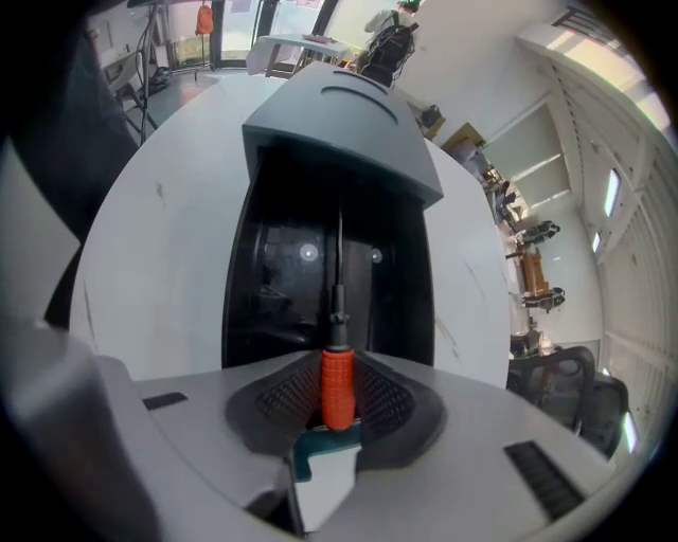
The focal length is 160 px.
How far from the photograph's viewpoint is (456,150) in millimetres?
2023

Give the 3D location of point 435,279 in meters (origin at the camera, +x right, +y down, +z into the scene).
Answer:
(0.132, 0.013, 0.205)

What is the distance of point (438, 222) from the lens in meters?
0.232

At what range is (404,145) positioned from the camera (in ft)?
0.433

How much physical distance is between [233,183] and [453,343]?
0.356 metres

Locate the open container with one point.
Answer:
(238,286)

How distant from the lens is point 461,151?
1970 mm

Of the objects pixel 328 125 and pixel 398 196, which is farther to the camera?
pixel 398 196

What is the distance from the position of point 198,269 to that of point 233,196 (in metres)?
0.083

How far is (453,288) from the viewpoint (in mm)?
214

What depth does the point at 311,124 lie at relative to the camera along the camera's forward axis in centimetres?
9.1

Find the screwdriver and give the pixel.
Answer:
[337,386]

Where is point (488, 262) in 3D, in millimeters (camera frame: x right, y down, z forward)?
(316, -20, 271)

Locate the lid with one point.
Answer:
[339, 127]

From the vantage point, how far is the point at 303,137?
0.288ft

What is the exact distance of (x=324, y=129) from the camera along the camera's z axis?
9.5cm

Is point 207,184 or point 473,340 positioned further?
point 473,340

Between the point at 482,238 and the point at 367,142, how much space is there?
332 mm

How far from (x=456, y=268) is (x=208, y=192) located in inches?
13.80
